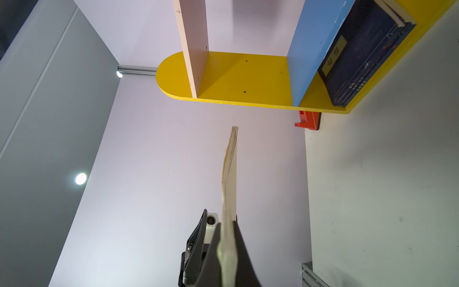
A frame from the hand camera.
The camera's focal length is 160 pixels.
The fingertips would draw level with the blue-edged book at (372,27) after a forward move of 29.7 centimetres.
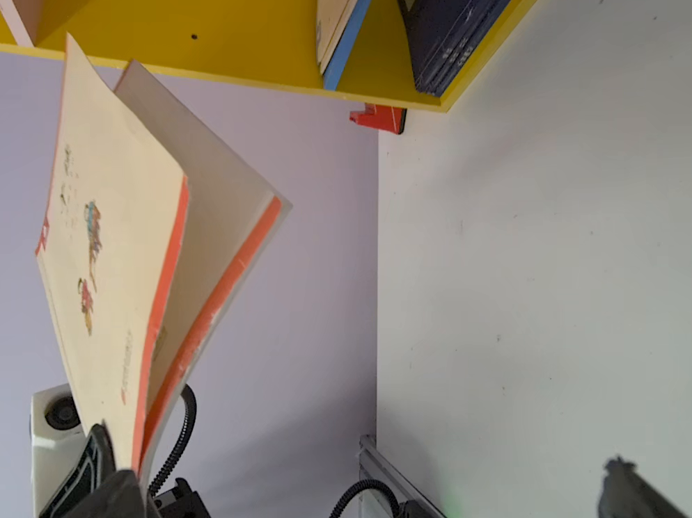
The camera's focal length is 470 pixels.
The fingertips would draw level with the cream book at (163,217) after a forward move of 6.9 centimetres.
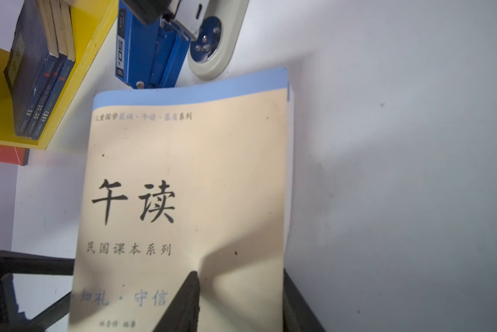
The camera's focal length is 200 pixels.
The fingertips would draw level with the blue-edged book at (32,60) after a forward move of 26.5 centimetres.
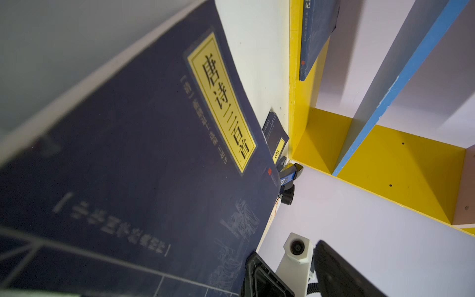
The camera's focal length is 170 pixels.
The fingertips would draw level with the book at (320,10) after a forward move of 21.8 centimetres.
